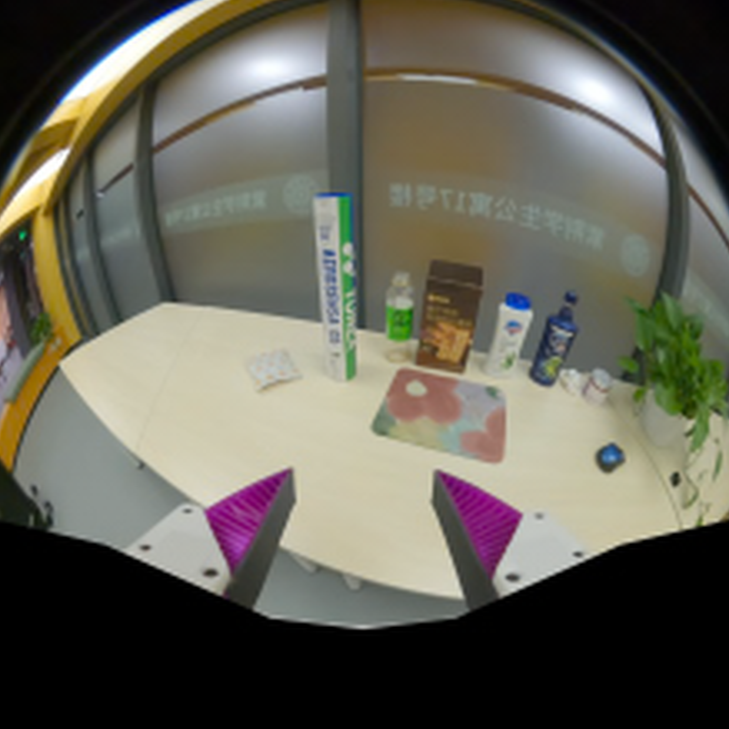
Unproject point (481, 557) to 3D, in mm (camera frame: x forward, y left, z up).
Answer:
(78, -40, -66)

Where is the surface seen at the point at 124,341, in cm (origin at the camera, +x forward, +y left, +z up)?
(82.4, 91.8, 9.0)

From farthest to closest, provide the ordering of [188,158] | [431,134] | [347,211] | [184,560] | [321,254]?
1. [188,158]
2. [431,134]
3. [321,254]
4. [347,211]
5. [184,560]

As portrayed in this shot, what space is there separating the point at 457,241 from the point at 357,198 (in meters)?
0.279

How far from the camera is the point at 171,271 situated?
1.050 metres

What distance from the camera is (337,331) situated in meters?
0.564

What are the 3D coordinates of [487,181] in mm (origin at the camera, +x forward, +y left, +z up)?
(555, -299, 443)

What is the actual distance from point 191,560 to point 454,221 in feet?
2.550

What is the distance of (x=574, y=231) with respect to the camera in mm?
536

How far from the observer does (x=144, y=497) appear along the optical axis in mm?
1069

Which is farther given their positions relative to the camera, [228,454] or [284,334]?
[284,334]

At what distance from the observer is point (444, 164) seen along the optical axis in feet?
1.855

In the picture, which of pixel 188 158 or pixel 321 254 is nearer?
pixel 321 254

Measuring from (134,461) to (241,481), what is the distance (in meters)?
1.368

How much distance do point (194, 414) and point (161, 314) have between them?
0.699m

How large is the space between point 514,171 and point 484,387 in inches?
21.07

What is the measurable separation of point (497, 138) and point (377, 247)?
458mm

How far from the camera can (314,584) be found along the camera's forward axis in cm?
86.5

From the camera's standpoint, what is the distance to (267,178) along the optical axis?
2.285 feet

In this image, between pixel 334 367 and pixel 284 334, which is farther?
pixel 284 334

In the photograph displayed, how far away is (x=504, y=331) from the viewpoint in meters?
0.573

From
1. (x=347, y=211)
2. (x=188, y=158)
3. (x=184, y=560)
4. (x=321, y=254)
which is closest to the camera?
(x=184, y=560)

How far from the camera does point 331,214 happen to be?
1.393 ft
